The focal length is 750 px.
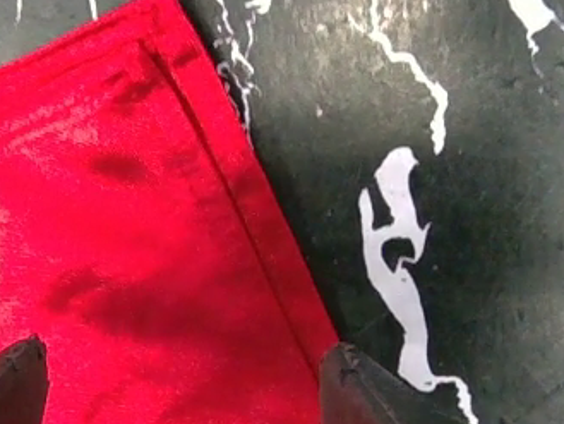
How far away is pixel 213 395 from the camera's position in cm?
17.4

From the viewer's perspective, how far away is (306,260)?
0.160 metres

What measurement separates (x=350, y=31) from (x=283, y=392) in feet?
0.261

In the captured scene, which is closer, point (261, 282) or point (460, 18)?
point (460, 18)

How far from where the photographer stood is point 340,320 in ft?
0.531

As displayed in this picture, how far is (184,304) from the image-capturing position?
16.9 cm

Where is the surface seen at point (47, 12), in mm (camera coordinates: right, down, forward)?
(-51, -43, 162)

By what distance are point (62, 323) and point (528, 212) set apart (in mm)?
110

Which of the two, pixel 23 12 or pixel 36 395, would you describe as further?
pixel 23 12

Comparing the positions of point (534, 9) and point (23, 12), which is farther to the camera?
point (23, 12)

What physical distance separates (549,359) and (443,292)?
2.5 cm

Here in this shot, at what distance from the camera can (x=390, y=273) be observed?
0.514 feet

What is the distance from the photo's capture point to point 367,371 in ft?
0.405

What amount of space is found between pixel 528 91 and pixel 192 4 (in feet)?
0.220

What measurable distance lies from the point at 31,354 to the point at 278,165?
0.206 ft

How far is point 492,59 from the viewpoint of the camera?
142 mm

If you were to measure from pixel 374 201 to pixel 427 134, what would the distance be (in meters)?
0.017

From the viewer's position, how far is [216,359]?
0.171 meters

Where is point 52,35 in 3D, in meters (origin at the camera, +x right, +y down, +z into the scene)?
(-0.051, -0.039, 0.163)

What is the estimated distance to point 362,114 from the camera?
5.91 inches

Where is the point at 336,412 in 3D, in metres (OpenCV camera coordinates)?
(0.009, 0.035, 0.130)
